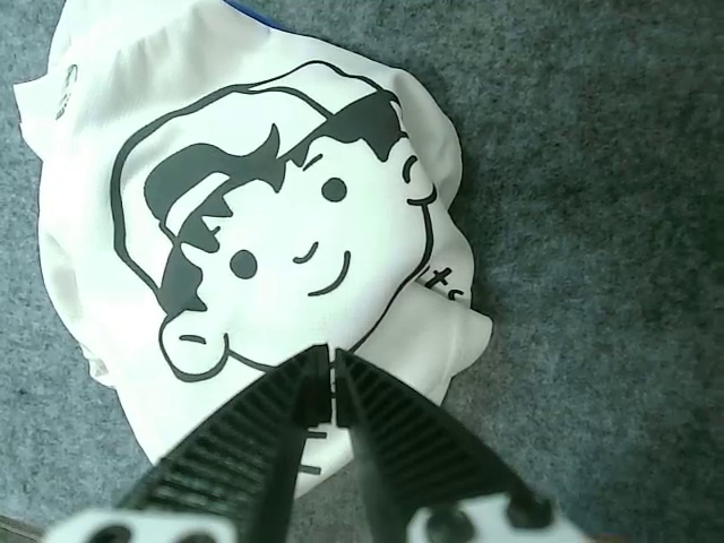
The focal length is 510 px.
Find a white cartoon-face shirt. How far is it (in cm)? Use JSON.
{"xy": [250, 183], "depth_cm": 19.7}
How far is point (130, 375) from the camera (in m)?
0.201
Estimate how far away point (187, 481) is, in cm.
8.6
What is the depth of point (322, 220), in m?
0.182
